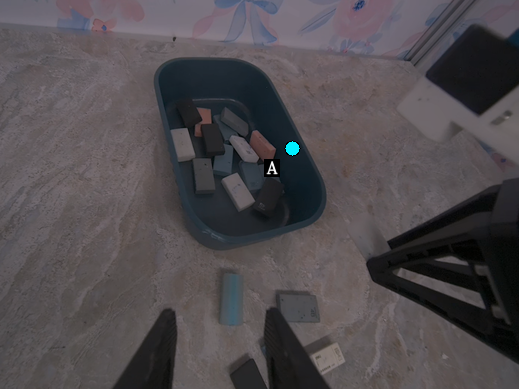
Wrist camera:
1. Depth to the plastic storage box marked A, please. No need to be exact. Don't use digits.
thirteen inches
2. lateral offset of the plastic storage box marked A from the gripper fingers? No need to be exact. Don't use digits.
four inches right
